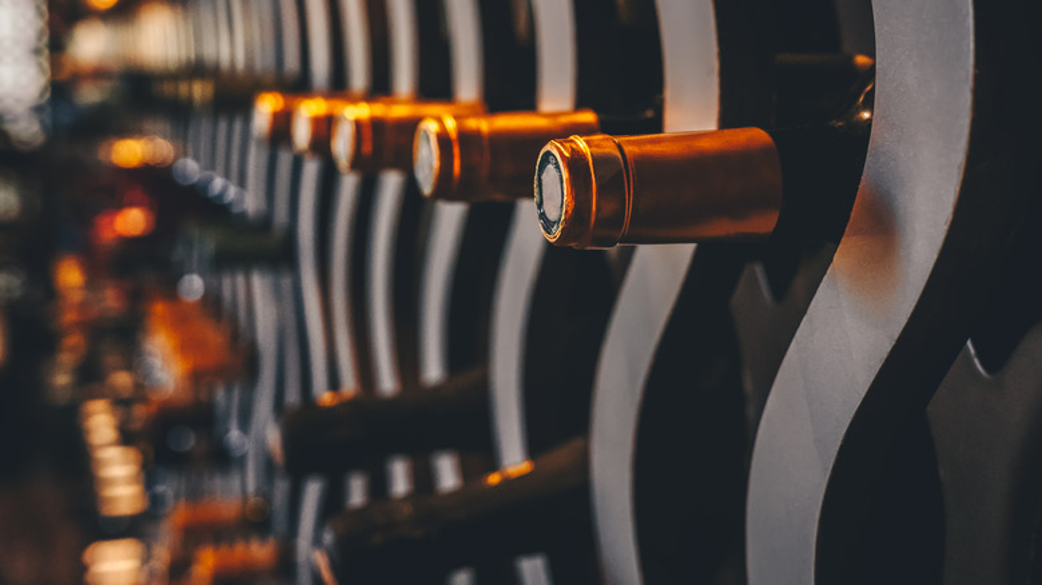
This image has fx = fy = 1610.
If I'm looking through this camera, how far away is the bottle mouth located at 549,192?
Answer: 18.8in
